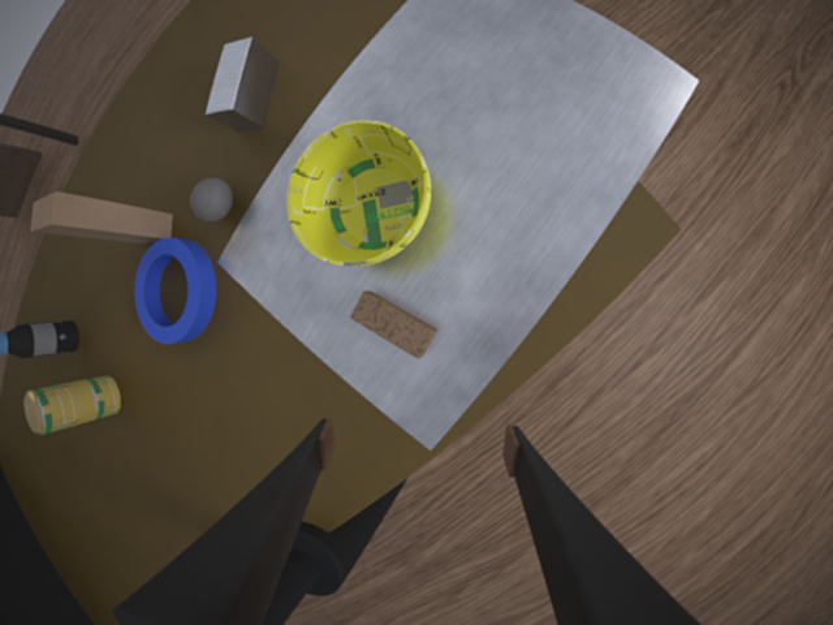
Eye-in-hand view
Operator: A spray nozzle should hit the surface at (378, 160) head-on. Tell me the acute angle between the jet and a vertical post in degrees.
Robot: 50 degrees
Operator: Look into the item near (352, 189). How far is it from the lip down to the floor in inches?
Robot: 2 inches
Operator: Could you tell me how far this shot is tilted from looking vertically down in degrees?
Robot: 13 degrees
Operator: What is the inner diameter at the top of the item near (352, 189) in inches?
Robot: 4 inches
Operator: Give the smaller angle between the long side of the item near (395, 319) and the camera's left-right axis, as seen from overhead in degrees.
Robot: 29 degrees
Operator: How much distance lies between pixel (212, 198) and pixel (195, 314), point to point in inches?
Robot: 4 inches
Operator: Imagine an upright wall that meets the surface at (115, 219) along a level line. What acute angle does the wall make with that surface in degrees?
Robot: 0 degrees
